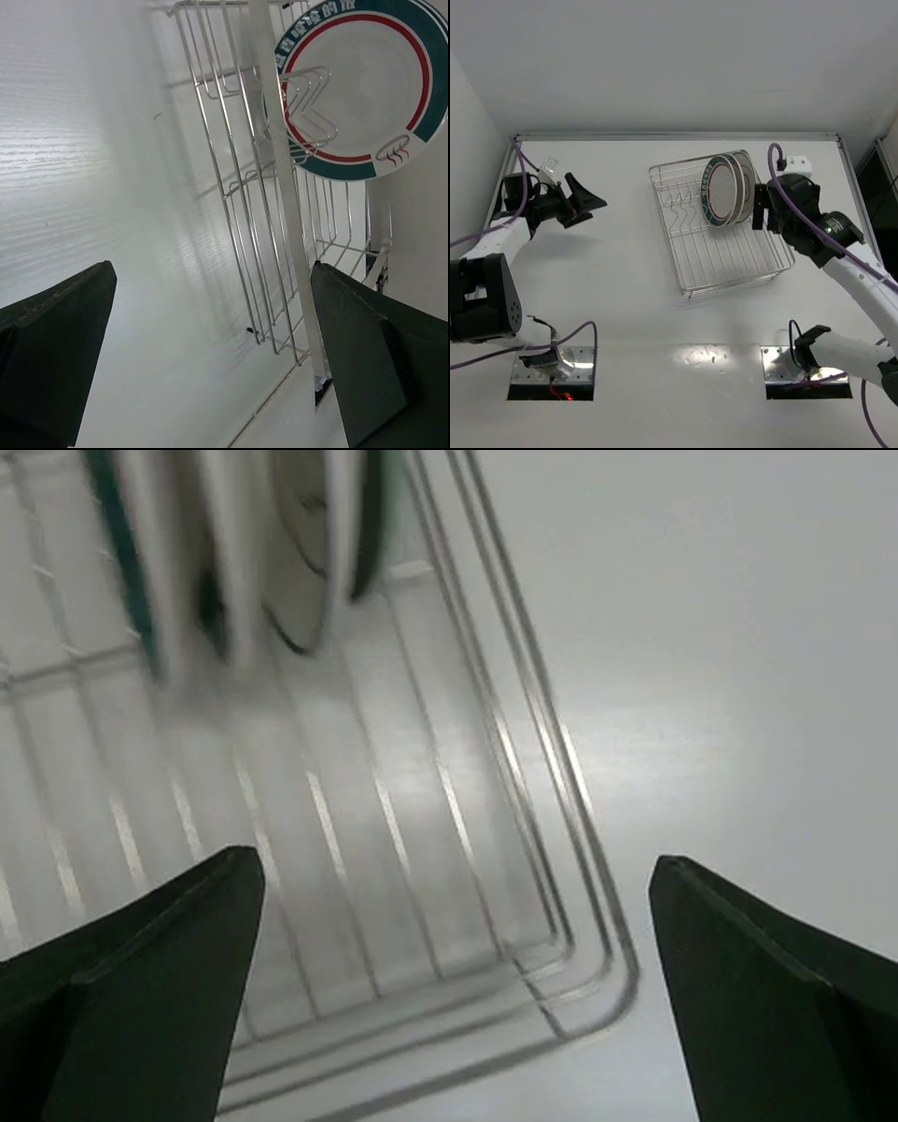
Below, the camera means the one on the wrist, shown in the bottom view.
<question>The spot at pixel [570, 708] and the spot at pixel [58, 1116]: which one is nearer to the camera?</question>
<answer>The spot at pixel [58, 1116]</answer>
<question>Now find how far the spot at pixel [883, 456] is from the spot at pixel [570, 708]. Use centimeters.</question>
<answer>22.1 cm</answer>
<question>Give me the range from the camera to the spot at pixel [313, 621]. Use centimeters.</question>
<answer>38.0 cm</answer>
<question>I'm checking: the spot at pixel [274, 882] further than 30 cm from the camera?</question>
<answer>Yep</answer>
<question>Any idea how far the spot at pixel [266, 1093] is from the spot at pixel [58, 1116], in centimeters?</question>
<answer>32.4 cm</answer>
